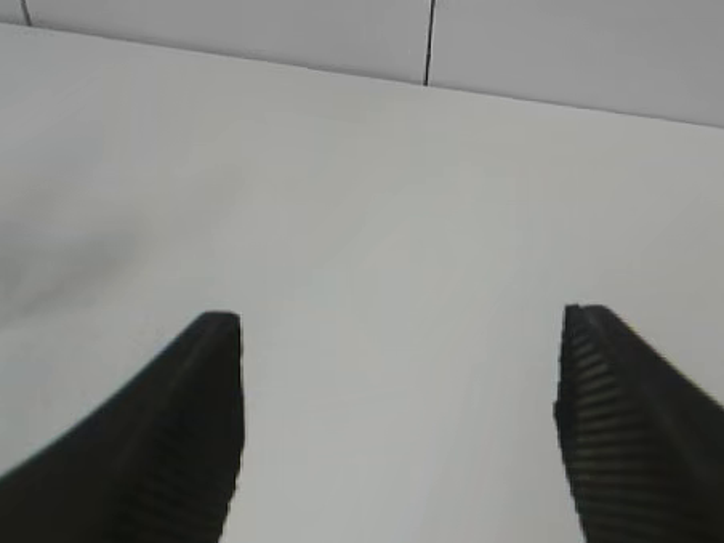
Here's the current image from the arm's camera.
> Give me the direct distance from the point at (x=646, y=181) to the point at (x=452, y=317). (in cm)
23.1 centimeters
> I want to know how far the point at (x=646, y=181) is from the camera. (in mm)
633 millimeters
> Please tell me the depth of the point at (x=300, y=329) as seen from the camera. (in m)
0.512 meters
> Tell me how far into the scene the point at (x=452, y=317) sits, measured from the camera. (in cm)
52.3 centimeters
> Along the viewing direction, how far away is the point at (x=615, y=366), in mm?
97 millimeters
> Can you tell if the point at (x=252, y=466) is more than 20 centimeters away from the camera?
yes
